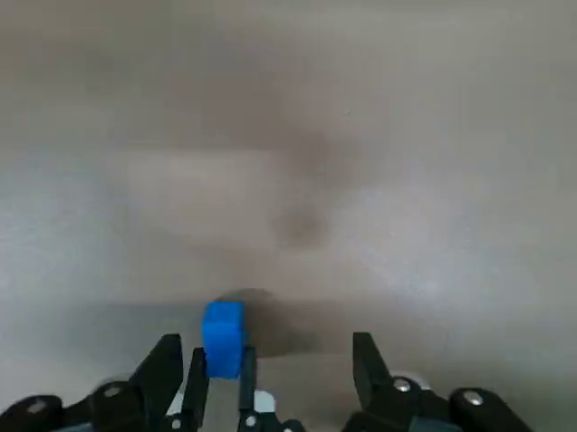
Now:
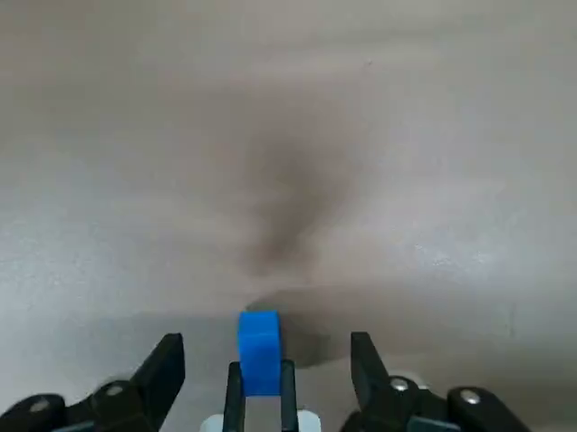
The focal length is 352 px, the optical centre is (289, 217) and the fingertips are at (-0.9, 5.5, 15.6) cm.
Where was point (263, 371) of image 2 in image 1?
[226, 357]
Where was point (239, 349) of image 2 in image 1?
[204, 335]
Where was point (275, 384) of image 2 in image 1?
[236, 368]
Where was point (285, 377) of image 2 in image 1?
[248, 362]
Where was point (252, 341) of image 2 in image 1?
[217, 330]
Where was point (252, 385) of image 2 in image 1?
[214, 368]
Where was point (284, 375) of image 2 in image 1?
[247, 360]
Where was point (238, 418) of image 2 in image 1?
[200, 399]
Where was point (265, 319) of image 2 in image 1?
[230, 310]
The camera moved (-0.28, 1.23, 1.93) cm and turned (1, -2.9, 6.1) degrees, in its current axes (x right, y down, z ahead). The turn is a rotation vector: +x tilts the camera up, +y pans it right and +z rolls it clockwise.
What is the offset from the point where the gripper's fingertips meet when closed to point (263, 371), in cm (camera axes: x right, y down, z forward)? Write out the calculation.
In image 1: (226, 357)
Lens distortion: small
With the camera's turn undone = (226, 357) rotated by (-1, 2.9, -6.1) degrees = (259, 368)
Shift in x = 259 - 263 = -4 px, too small to triangulate
Depth ≈ 15.4 cm
Right of the camera = (x - centre x) · depth / focal length = (263 - 289) · 15.4 / 352 = -1.1 cm
Down from the camera = (y - centre y) · depth / focal length = (371 - 217) · 15.4 / 352 = 6.7 cm
From the fingertips = (right, down, depth) - fingertips = (-1.1, 6.7, 15.4) - (-0.9, 5.5, 15.6) = (-0.2, 1.2, -0.2) cm
Between the fingers? maybe
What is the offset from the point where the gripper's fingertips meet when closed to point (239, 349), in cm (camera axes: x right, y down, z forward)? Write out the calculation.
In image 1: (204, 335)
Lens distortion: small
With the camera's turn undone = (204, 335) rotated by (-1, 2.9, -6.1) degrees = (235, 348)
Shift in x = 235 - 239 = -4 px, too small to triangulate
Depth ≈ 15.1 cm
Right of the camera = (x - centre x) · depth / focal length = (239 - 289) · 15.1 / 352 = -2.1 cm
Down from the camera = (y - centre y) · depth / focal length = (349 - 217) · 15.1 / 352 = 5.7 cm
From the fingertips = (right, down, depth) - fingertips = (-2.1, 5.7, 15.1) - (-0.9, 5.5, 15.6) = (-1.2, 0.2, -0.5) cm
Between the fingers? yes
